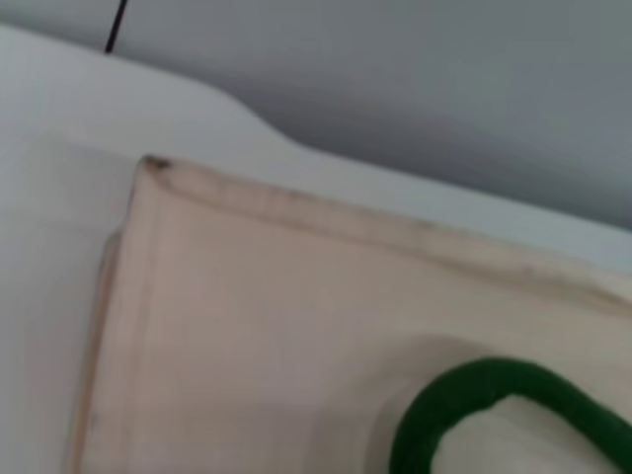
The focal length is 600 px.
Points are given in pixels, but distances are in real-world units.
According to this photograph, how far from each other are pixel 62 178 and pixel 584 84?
0.28 m

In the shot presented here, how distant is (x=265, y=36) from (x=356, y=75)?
0.06 meters

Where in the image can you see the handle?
[464,396]

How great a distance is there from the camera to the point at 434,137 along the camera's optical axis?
1.186 feet

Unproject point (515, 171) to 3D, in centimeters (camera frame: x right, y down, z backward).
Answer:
(13.1, -4.3, -38.4)

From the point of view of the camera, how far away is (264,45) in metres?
0.31

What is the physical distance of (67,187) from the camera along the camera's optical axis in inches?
9.84

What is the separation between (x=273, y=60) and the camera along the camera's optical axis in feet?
1.05

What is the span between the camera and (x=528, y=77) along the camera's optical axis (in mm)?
342

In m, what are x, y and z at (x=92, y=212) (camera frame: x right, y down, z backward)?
(-0.090, -0.011, -0.250)

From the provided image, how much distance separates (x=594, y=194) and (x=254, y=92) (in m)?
0.24

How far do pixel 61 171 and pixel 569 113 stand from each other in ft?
0.92

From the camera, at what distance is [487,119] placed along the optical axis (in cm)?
35.7

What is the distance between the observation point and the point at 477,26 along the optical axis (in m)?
0.32

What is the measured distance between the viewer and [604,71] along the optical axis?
0.34 metres
